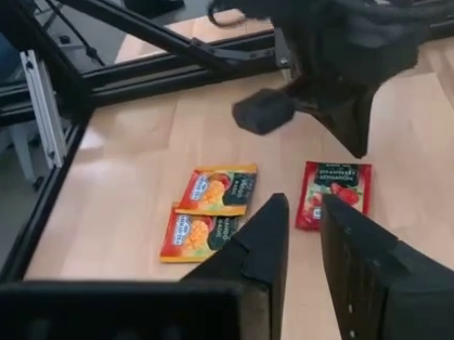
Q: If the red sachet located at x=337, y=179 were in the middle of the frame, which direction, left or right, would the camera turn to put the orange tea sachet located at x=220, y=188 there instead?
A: Left.
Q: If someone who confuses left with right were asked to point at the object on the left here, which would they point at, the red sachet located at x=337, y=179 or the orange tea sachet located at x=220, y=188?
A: The red sachet.
